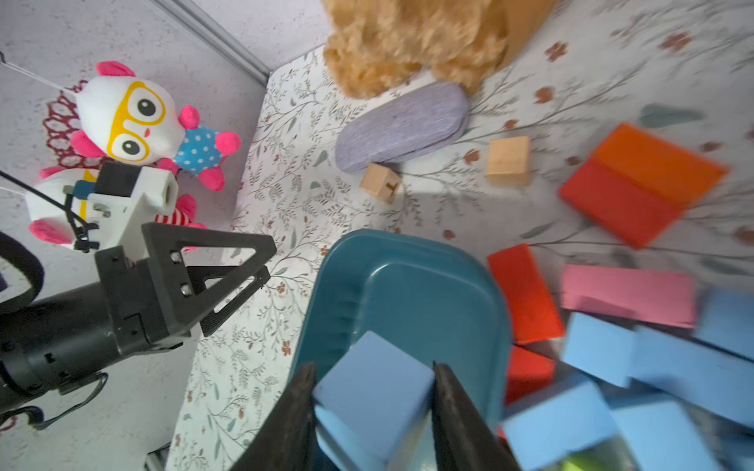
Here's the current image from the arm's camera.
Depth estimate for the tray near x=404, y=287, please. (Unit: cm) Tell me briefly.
Approximately 26.6 cm.
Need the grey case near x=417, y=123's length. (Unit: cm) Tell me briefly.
It's 15.5 cm long.
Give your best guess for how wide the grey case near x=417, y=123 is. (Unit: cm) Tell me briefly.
Approximately 6.2 cm.
